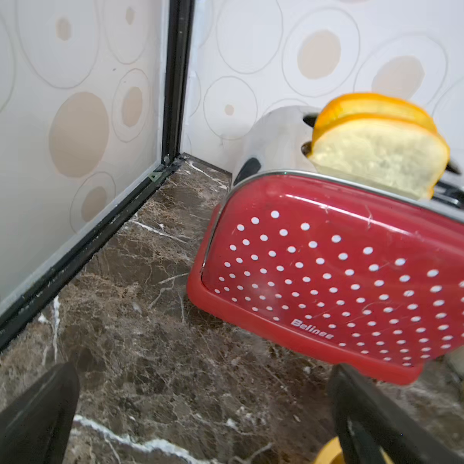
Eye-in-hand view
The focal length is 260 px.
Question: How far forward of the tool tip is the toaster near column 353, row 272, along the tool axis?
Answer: 4.3 in

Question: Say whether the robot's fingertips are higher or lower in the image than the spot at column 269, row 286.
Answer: lower

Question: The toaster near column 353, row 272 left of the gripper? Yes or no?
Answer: no

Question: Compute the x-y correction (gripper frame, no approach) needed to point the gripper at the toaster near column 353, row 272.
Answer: 4.8 in to the right, 1.3 in down

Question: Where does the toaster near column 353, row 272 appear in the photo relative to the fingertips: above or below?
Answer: above

